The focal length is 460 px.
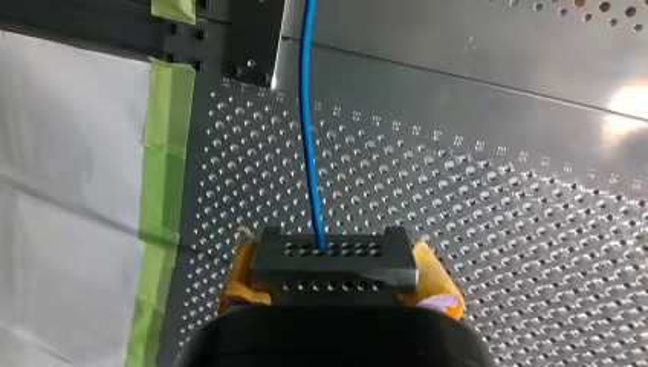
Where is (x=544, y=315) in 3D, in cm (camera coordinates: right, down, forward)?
(22.1, 12.1, 46.7)

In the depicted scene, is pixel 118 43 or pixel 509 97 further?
pixel 118 43

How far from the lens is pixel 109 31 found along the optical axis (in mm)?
492

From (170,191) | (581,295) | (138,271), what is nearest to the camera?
(581,295)

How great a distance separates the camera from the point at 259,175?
0.494 m

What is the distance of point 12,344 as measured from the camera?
0.682 m

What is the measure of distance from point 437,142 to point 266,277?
0.351 m

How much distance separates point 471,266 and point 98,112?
0.440m

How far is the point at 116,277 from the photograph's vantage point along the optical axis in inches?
23.05

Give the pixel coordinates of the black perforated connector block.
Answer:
(333, 259)

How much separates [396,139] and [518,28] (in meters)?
0.141

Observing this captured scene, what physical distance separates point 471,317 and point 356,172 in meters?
0.197

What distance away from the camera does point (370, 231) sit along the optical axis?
0.484 m

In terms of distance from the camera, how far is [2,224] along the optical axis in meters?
0.612

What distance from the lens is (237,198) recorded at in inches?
20.02

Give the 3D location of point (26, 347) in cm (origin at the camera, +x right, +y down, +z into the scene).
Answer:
(-43.8, 22.2, 67.4)

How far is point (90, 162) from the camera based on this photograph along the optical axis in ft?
1.781

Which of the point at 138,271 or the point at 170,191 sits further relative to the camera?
the point at 138,271
